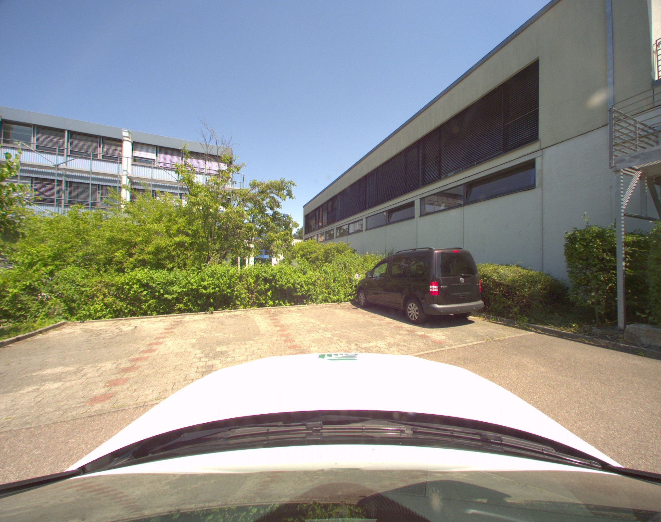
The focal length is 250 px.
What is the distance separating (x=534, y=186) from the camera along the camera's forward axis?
316 inches

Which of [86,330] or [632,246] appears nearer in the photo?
[632,246]

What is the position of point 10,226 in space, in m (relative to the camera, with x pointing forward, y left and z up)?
(4.76, 6.24, 0.63)

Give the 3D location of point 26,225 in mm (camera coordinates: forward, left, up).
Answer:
(4884, 6086, 653)

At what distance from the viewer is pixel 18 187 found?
4.33 meters

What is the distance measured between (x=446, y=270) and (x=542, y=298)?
2.21 metres

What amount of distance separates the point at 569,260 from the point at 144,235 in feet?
36.4

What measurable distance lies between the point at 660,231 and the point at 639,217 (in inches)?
99.7

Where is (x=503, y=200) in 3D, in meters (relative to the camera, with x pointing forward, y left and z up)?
(8.91, -6.05, 2.11)

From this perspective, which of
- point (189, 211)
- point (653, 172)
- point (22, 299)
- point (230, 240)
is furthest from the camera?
point (230, 240)

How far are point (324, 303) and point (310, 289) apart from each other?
0.68 metres

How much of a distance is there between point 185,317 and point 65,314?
279 cm

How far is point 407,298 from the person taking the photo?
21.4ft

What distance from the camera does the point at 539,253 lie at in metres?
7.84

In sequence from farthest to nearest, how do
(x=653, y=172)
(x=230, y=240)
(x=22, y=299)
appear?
(x=230, y=240)
(x=22, y=299)
(x=653, y=172)

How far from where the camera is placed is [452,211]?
10982 millimetres

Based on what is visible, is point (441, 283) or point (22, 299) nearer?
point (441, 283)

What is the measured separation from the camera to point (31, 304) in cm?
628

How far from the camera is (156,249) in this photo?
754 centimetres

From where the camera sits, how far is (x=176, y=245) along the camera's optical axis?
816cm

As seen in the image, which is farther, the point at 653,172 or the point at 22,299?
the point at 22,299

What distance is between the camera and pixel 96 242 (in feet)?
26.0

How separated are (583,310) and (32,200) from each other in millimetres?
11593
